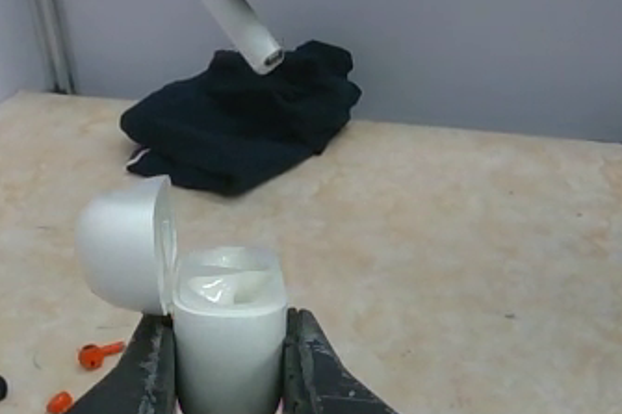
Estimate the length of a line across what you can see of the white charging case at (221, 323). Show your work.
Physical span ~ 4.5 cm
Endpoints: (122, 190), (278, 400)
Apparent span = sqrt((278 - 122)**2 + (400 - 190)**2) = 262 px
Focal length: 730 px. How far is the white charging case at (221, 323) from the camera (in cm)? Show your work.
Distance = focal length * physical span / apparent span = 730 * 4.5 / 262 = 12.5 cm
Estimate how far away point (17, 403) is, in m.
0.436
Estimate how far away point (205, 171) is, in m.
0.633
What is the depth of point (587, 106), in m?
0.715
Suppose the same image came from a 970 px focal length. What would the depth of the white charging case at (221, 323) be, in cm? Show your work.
Distance = focal length * physical span / apparent span = 970 * 4.5 / 262 = 16.7 cm
